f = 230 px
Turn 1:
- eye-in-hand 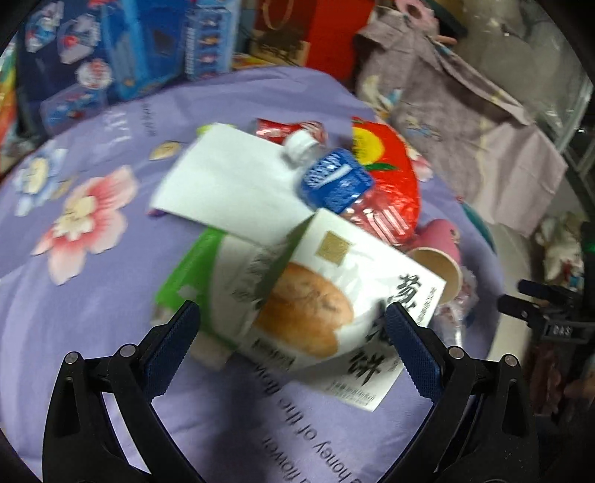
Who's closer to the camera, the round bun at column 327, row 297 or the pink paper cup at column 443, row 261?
the round bun
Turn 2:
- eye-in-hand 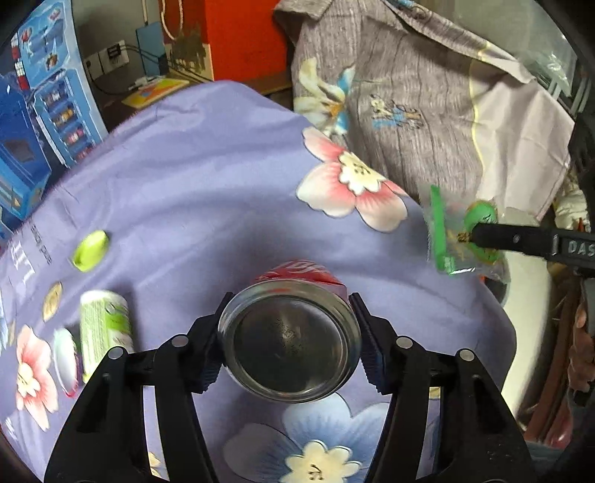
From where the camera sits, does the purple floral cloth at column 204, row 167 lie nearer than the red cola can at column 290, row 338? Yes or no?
no
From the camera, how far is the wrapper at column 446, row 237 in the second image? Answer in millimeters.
139 millimeters
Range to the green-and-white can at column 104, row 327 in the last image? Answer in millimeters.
126 millimeters
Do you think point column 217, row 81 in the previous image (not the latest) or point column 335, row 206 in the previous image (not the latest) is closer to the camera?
point column 335, row 206 in the previous image (not the latest)
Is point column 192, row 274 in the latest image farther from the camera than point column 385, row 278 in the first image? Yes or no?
yes
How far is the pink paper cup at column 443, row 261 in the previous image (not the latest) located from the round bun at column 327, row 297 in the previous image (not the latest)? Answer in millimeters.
137 millimeters
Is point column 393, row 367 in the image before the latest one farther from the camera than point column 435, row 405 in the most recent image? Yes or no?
no
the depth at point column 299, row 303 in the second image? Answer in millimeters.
75 millimeters
